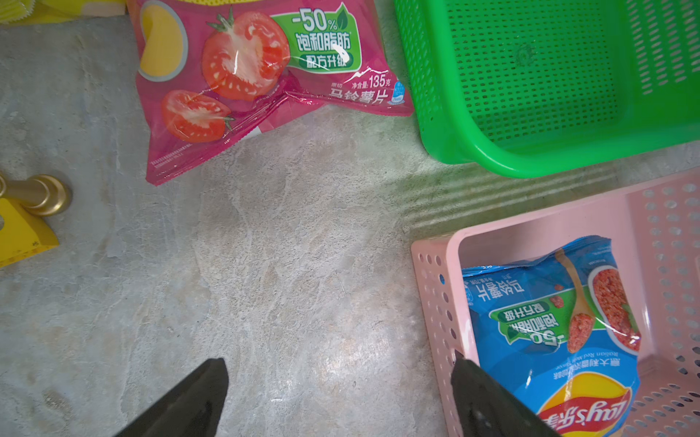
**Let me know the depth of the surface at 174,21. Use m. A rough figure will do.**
0.14

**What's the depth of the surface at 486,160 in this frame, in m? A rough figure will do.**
0.16

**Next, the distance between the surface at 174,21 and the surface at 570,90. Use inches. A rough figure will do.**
17

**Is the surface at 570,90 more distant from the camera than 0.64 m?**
no

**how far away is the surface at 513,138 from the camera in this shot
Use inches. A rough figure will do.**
11

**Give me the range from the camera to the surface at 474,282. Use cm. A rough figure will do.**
21

